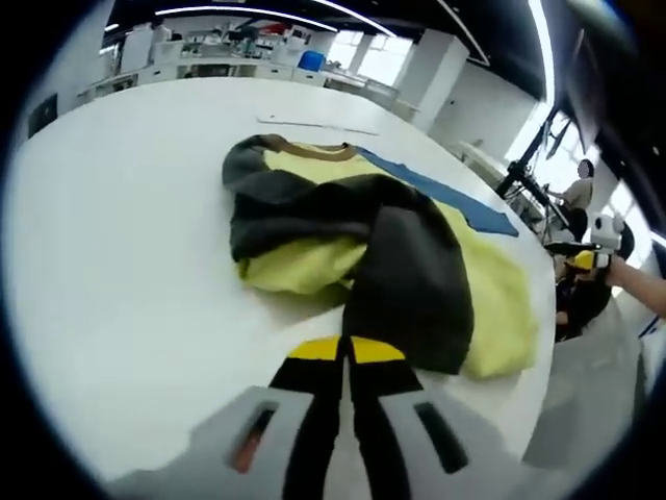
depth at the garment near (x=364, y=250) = 13.4 cm
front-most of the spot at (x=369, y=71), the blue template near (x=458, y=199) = the blue template near (x=458, y=199)
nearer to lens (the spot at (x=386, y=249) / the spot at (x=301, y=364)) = the spot at (x=301, y=364)
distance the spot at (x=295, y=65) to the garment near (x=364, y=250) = 256.4 cm
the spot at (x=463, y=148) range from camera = 194.6 cm
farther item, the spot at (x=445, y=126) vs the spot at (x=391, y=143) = the spot at (x=445, y=126)
